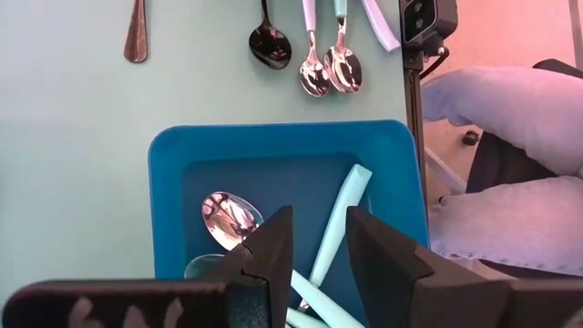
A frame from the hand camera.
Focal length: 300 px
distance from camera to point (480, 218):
54.3 cm.
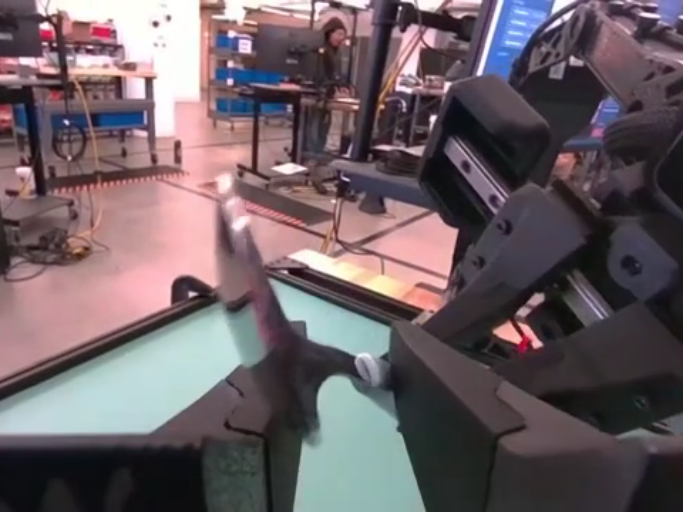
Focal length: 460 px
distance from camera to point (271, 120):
520.0 cm.
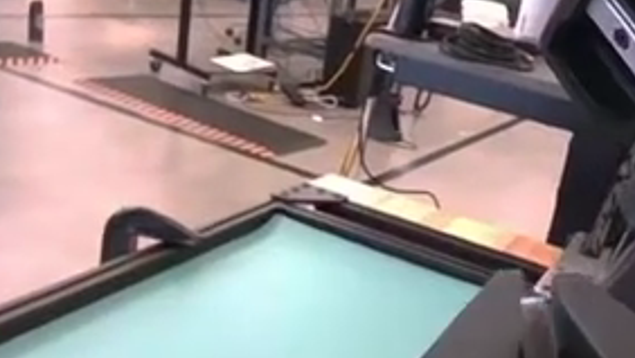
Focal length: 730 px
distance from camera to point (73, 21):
553.6 cm.
